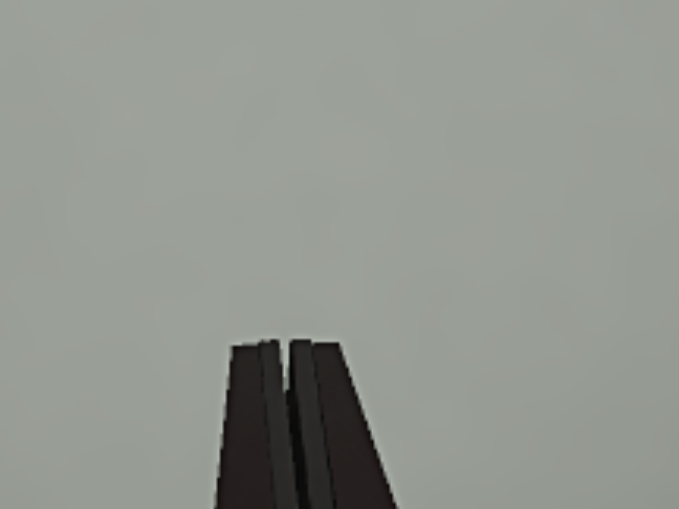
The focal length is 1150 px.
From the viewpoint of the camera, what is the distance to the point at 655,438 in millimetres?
456

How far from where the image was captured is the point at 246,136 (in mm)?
336

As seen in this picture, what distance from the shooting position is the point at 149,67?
1.037ft

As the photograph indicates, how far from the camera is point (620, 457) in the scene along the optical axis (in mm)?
461
